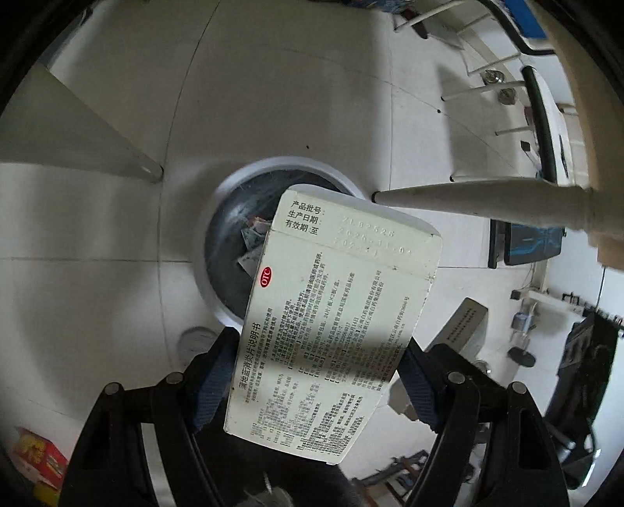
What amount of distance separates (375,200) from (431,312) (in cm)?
45.4

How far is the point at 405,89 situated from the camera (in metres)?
0.547

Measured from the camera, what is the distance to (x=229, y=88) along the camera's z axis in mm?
407

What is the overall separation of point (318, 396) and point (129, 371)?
0.682 m

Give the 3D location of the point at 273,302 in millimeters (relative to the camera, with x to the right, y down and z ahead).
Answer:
(-17, 16, 93)

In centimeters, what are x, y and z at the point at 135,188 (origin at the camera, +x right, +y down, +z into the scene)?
(-38.6, -16.1, 38.8)

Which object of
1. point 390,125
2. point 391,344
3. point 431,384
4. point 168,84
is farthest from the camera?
point 390,125

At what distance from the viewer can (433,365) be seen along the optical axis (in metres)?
0.078

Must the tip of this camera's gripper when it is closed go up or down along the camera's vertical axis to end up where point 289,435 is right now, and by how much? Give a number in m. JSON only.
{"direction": "down", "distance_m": 0.055}

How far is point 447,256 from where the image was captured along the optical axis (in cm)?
72.6

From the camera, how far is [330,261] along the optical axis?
91mm

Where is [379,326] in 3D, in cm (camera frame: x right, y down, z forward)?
(2.6, 2.6, 9.2)

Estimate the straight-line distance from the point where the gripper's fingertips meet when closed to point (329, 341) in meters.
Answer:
0.038

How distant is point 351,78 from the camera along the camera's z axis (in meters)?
0.489

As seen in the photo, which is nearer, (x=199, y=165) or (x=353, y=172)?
(x=199, y=165)

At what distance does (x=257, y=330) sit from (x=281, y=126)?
0.508 meters

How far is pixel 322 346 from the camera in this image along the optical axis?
0.094 meters

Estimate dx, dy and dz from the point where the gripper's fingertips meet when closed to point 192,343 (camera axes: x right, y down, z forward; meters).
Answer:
(-0.298, 0.162, 0.374)

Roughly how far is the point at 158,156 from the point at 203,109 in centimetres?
14.4

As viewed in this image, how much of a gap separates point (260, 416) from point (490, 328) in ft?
4.429

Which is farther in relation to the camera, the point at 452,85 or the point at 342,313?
the point at 452,85

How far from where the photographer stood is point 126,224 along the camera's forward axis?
396mm

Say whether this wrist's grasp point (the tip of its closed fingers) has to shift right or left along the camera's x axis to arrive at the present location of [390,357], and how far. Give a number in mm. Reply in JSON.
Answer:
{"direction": "right", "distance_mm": 33}

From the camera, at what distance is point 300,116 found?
1.572 feet

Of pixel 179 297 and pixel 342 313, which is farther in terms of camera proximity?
pixel 179 297

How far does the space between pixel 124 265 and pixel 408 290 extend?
567 millimetres

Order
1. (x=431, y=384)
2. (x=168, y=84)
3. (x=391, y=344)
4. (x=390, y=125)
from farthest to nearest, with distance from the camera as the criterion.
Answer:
(x=390, y=125)
(x=168, y=84)
(x=391, y=344)
(x=431, y=384)
